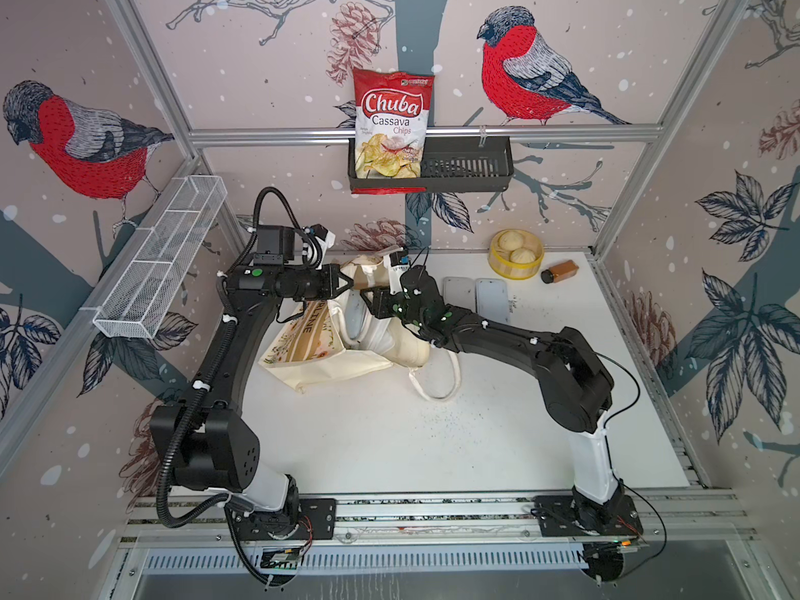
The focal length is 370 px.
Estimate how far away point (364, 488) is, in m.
0.793
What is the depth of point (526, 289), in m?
1.130
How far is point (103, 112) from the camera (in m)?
0.716
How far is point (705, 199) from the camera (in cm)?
81.9
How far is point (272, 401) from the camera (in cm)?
90.9
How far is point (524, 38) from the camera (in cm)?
81.9
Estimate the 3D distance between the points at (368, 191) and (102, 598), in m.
0.968
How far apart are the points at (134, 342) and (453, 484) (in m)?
0.743
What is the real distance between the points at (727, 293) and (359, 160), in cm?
85.2
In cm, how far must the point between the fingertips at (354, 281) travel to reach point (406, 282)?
13.8
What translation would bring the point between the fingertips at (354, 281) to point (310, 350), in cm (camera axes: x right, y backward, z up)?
-9.7, -0.5, -14.8
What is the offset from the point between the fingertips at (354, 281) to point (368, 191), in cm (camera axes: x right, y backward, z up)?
1.7, -14.7, 23.0
